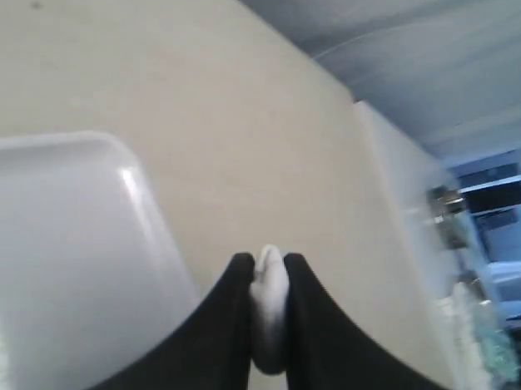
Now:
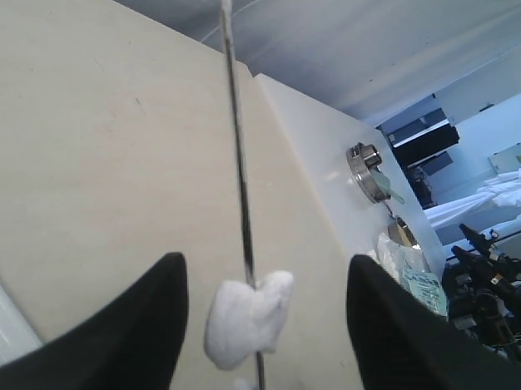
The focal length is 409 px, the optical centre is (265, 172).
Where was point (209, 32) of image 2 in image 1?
[323, 51]
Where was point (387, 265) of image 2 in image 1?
[462, 315]
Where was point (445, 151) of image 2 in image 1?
[511, 209]
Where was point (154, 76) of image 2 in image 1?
[282, 91]
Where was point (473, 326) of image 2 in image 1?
out of view
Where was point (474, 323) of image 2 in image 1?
out of view
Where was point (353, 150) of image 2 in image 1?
[436, 191]
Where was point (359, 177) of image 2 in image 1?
[439, 220]
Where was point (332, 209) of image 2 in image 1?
[413, 248]
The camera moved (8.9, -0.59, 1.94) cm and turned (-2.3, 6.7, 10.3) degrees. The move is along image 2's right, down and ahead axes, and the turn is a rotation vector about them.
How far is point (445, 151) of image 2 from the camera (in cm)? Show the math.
Match in image 1: (511, 209)
Lens distortion: small
Without the rotation = (511, 209) rotated by (2.3, -6.7, -10.3) degrees = (451, 153)
Shift in x = 451 − 445 = 6 px, too small to triangulate
Depth ≈ 535.7 cm
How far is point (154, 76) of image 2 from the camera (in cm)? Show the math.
Match in image 1: (282, 91)
Lens distortion: small
Without the rotation = (282, 91) rotated by (2.3, -6.7, -10.3) degrees = (218, 76)
Shift in x = 218 − 154 = 64 px
Pixels from centre = 218 − 265 = -47 px
Depth = (focal length × move right − pixels from centre × move ahead) ÷ shift = (409 × 8.9 − (-47) × 1.94) ÷ 64 = (3640.1 − (-91.18)) ÷ 64 = 3731.28 ÷ 64 = 58.3 cm
